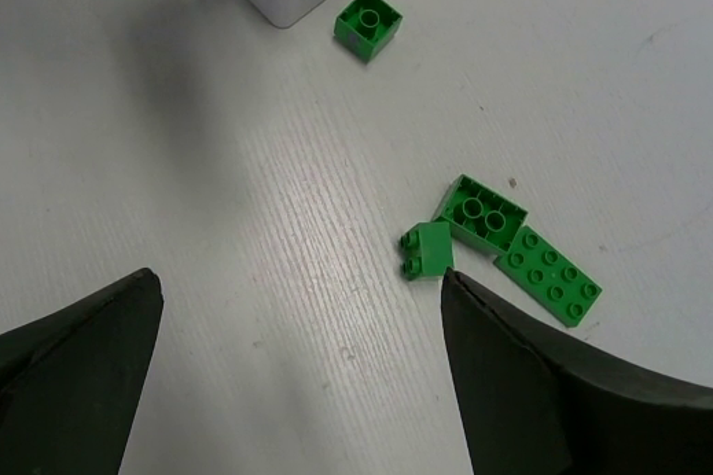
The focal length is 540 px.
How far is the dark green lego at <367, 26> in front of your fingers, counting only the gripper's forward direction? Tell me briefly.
23.9 cm along the approach axis.
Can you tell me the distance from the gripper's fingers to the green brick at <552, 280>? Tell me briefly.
Something like 24.3 cm.
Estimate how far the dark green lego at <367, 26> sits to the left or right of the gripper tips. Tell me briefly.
It comes to 3.3 cm right.
